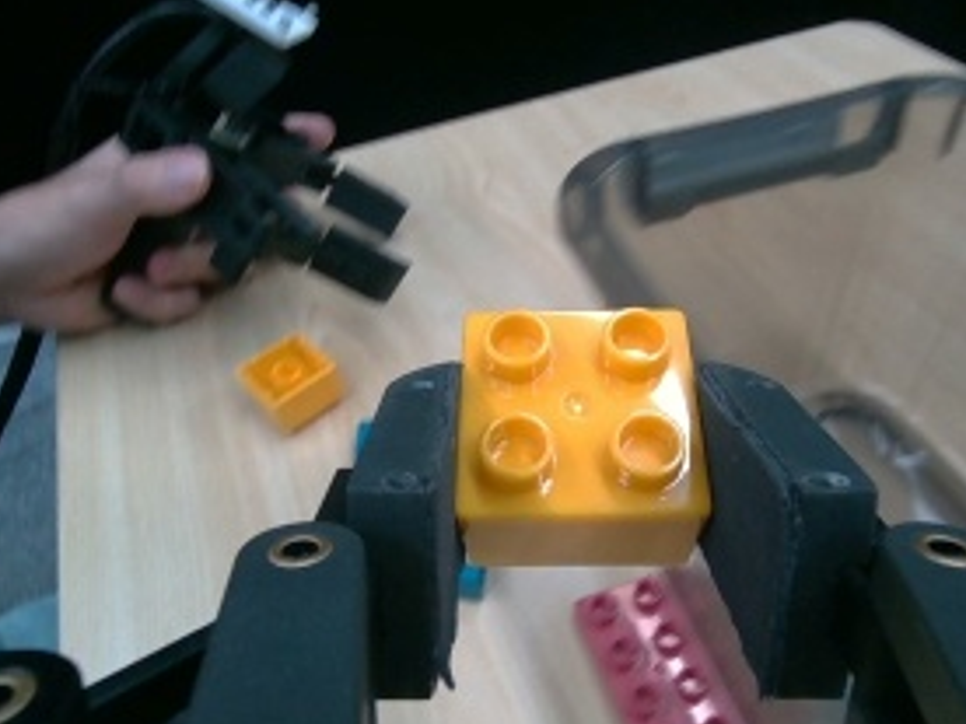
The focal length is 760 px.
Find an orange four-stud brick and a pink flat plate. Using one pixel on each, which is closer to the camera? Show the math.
Orange four-stud brick: at (579, 435), depth ≈ 9.0 cm
Pink flat plate: at (663, 680), depth ≈ 23.5 cm
Comparison: 9.0 < 23.5
Answer: orange four-stud brick
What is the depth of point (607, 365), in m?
0.094
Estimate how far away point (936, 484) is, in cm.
28.5
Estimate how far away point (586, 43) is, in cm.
115.0
